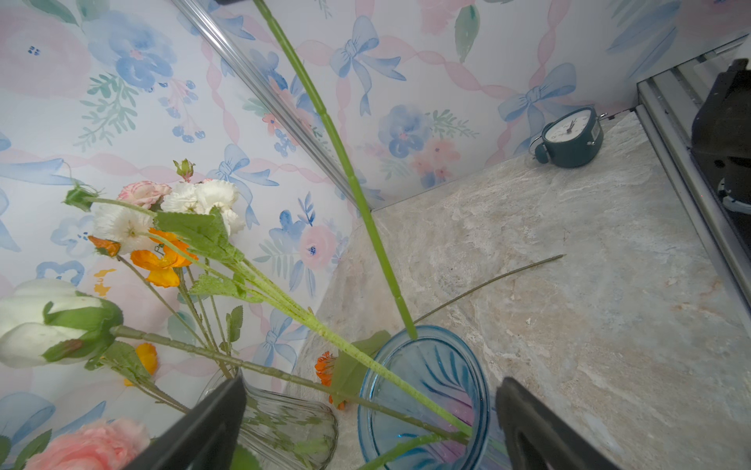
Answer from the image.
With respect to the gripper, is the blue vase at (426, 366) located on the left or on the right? right
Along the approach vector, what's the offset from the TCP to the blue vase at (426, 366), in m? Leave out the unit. 0.086
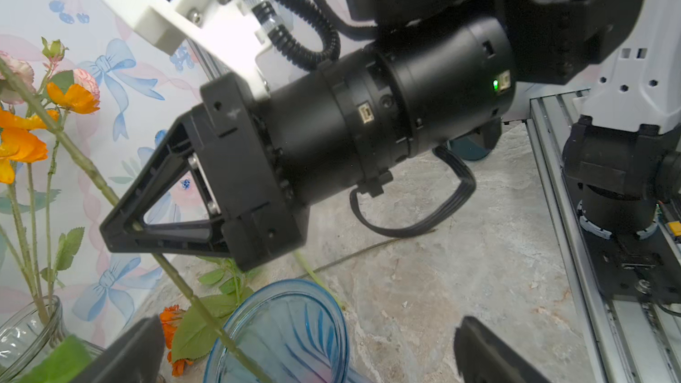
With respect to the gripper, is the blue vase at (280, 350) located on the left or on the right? left
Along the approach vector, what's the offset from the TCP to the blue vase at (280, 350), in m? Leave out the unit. 0.083
